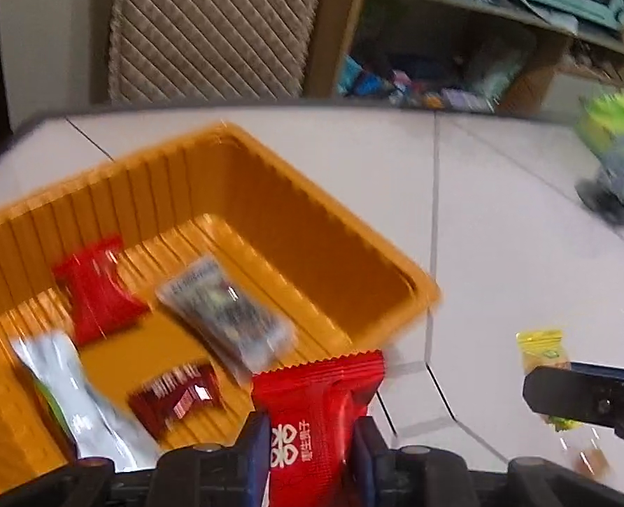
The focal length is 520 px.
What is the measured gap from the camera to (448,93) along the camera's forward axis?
51.30 inches

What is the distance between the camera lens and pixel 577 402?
0.169m

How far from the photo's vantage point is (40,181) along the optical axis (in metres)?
0.412

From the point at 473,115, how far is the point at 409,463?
0.640 metres

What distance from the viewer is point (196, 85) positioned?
3.628 feet

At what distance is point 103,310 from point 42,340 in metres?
0.044

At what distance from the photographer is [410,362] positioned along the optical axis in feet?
1.155

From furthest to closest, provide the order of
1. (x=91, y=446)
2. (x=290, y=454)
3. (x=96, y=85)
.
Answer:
(x=96, y=85)
(x=91, y=446)
(x=290, y=454)

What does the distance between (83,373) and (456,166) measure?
438 millimetres

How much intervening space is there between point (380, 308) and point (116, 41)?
0.919 metres

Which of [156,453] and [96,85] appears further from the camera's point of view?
[96,85]

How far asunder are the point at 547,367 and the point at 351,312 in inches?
6.74

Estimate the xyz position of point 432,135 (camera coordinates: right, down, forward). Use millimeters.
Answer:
(141, -140, 592)

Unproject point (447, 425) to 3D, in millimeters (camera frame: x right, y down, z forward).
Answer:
(89, 111, 319)

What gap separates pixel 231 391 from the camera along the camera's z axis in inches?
11.95

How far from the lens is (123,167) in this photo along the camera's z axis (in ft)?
1.106

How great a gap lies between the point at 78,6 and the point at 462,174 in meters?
1.084

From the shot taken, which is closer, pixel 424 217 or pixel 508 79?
pixel 424 217

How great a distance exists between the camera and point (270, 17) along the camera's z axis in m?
1.050

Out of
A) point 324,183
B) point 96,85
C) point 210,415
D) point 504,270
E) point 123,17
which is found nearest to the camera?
point 210,415

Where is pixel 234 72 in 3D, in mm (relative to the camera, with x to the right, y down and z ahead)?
(-171, -407, 1112)

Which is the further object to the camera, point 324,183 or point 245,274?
point 324,183

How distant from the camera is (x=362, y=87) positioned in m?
1.129
